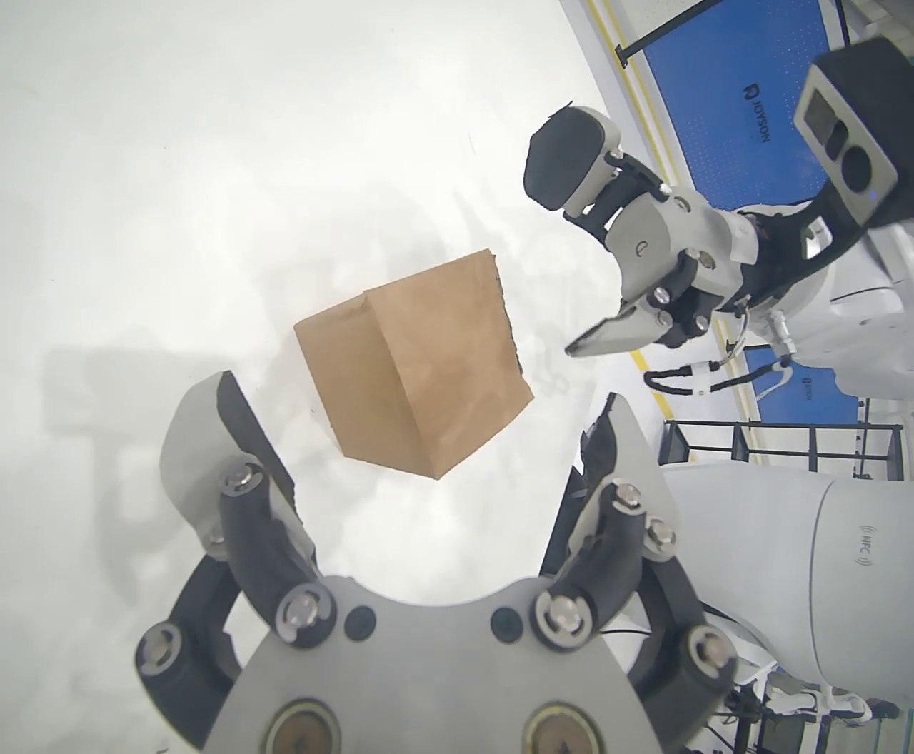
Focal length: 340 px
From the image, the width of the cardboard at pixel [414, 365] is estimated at 10.6 centimeters.
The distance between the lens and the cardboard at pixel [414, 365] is 13.4 centimeters.
